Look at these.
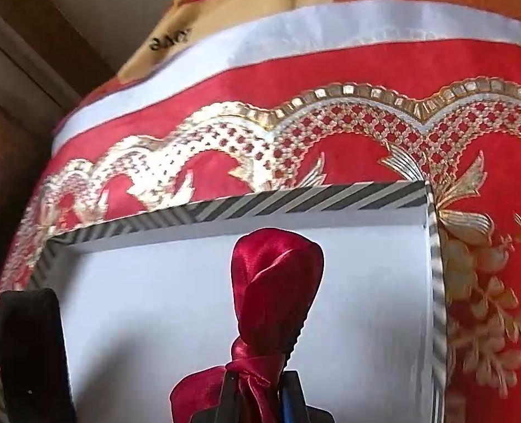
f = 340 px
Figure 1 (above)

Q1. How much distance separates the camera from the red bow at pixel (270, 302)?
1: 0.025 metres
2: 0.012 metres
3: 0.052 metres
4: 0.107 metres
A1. 4

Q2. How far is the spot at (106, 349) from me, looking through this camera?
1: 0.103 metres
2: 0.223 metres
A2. 2

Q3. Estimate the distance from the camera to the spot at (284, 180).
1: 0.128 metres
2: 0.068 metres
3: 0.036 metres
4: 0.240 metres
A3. 4

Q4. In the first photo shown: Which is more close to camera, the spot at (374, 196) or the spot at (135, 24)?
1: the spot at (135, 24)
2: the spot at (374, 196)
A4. 2

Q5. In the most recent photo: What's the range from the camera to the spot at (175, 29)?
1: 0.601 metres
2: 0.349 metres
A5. 2

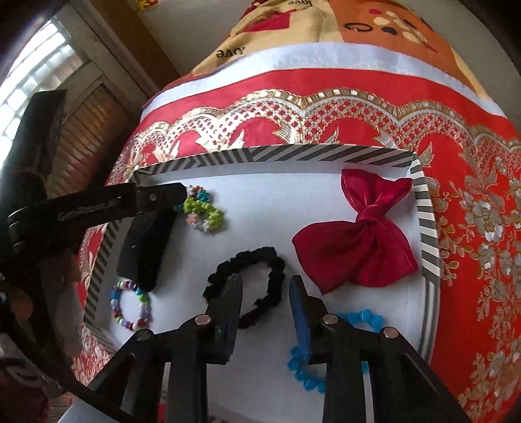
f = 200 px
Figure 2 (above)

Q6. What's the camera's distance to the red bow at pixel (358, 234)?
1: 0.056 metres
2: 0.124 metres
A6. 2

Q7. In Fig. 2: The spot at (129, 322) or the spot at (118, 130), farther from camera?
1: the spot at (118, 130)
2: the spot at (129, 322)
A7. 1

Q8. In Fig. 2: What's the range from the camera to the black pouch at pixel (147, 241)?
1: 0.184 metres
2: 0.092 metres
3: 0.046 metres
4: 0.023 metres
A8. 1

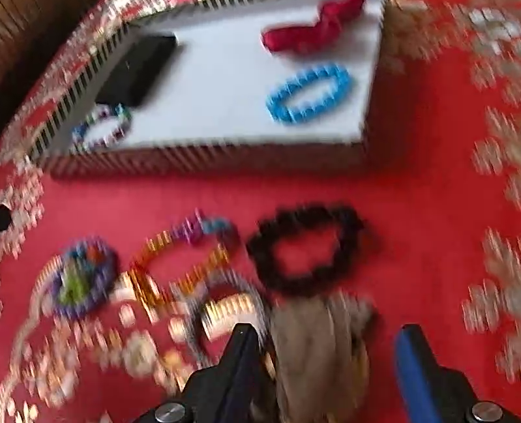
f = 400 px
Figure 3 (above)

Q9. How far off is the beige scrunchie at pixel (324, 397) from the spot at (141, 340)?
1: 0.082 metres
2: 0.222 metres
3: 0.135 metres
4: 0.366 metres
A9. 3

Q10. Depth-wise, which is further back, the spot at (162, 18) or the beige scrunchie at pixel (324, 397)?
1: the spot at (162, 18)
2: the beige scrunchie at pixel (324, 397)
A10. 1

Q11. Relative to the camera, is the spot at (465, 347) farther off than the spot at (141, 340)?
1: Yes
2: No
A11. 2

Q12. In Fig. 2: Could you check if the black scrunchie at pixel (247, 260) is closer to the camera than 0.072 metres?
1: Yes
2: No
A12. 2

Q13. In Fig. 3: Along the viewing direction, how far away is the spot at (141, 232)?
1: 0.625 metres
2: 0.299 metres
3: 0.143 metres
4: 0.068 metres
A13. 2

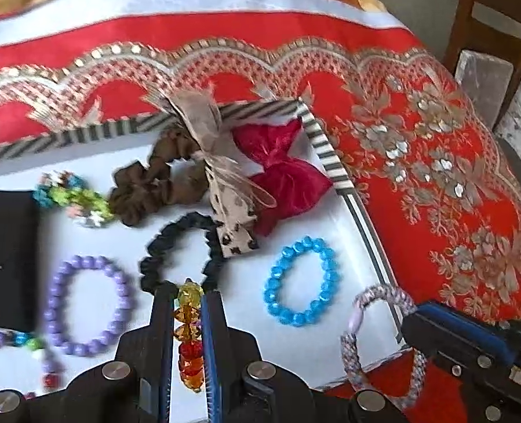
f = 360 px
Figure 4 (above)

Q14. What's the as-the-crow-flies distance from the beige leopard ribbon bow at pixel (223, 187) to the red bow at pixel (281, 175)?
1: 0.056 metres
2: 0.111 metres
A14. 1

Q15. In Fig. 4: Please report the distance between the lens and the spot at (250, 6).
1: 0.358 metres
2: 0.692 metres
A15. 1

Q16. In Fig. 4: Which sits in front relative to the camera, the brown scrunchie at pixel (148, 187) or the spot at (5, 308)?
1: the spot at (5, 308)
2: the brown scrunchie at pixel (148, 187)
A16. 1

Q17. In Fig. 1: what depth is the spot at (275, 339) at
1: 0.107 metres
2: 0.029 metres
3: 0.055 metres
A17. 1

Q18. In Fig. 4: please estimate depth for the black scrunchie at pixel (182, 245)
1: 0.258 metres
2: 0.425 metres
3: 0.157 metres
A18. 1

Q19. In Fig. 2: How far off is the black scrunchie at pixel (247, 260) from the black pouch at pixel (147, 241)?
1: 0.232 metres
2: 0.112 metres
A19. 2

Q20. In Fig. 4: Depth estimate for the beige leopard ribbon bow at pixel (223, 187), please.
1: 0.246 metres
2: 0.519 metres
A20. 1

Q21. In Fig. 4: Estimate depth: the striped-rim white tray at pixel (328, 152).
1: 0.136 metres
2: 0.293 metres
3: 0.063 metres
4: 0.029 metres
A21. 2

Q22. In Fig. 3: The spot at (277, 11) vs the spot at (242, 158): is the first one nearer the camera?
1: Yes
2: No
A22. 2

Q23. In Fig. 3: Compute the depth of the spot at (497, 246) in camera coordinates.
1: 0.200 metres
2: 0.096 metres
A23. 1

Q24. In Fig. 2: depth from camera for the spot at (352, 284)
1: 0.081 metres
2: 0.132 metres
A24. 2

